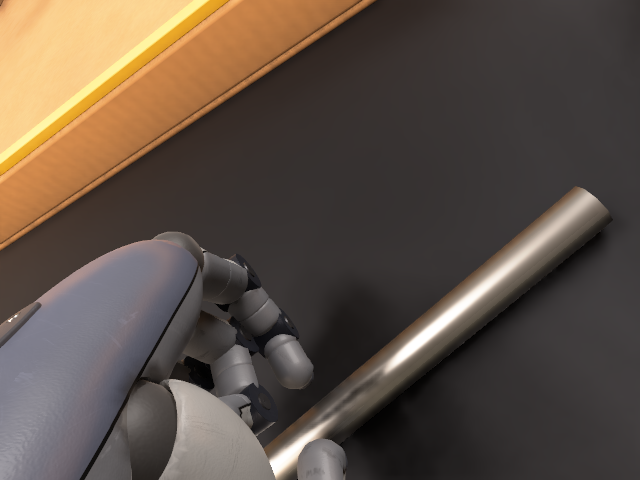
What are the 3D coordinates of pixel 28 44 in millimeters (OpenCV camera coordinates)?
(-440, -295, 763)

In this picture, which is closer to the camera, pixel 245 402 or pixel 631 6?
pixel 245 402

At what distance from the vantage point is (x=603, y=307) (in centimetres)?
15.3

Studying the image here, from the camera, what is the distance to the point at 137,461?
86 mm

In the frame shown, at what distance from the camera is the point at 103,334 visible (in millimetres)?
94

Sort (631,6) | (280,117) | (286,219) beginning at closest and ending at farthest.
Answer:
1. (631,6)
2. (286,219)
3. (280,117)

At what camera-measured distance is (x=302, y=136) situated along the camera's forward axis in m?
0.278

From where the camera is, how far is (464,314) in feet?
0.530

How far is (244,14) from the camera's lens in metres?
0.296

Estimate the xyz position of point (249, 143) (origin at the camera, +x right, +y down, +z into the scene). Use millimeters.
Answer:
(-43, -58, 304)

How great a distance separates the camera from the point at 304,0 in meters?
0.292

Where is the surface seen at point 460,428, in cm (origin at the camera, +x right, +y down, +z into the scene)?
(4.5, 6.0, 16.0)

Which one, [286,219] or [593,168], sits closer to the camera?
[593,168]

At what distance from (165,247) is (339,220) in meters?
0.115

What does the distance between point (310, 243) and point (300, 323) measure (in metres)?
0.039

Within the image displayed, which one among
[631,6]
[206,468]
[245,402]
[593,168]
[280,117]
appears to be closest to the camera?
[206,468]

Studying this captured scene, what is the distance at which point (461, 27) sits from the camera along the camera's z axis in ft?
0.808

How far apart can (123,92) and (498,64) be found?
0.769 feet

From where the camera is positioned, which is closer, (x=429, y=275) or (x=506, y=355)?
(x=506, y=355)

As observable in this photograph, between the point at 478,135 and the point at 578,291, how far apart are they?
0.262ft

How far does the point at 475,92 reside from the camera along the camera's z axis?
0.222 meters

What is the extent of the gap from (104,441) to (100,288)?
0.036m
